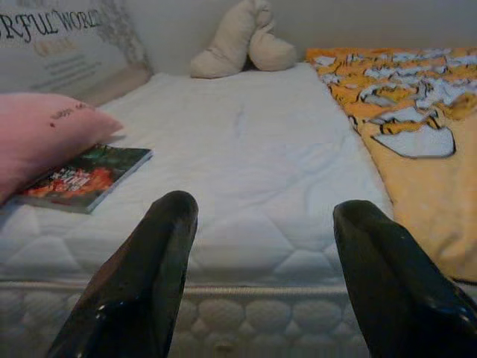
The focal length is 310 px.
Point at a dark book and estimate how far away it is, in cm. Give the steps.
Location: (85, 177)
Edges: (44, 207), (145, 148)
Size in the image = √((145 - 44)² + (207 - 148)²) = 117 px
Physical size ≈ 21.2 cm
Distance = focal length · physical size / size in the image = 310 · 21.2 / 117 = 56.2 cm
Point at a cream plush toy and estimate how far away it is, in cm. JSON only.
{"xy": [245, 41], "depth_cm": 127.9}
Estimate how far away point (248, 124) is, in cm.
73.2
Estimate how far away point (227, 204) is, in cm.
45.7
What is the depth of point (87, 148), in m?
0.652
